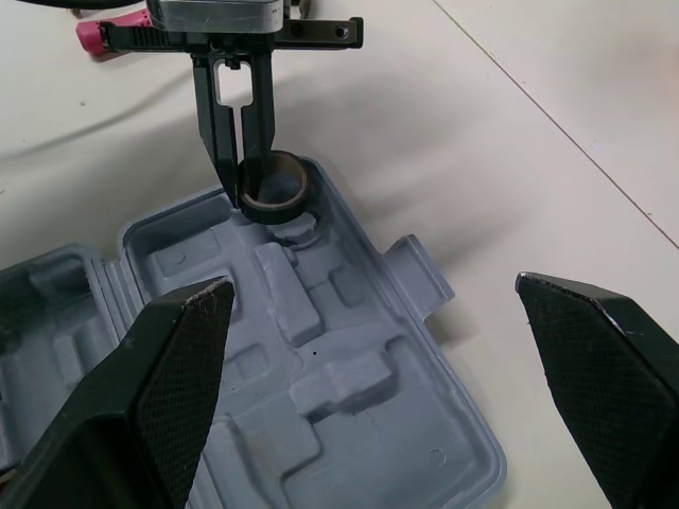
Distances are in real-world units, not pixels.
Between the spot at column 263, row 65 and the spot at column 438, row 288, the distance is 13.7 centimeters.
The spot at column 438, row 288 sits 20.6 centimeters from the camera.
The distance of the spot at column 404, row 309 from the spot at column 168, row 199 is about 15.5 centimeters.
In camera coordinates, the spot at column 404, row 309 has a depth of 20.9 centimeters.
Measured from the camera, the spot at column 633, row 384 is 6.4 centimeters away.
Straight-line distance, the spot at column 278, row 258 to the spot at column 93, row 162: 14.1 centimeters.
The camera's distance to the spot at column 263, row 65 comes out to 19.5 centimeters.
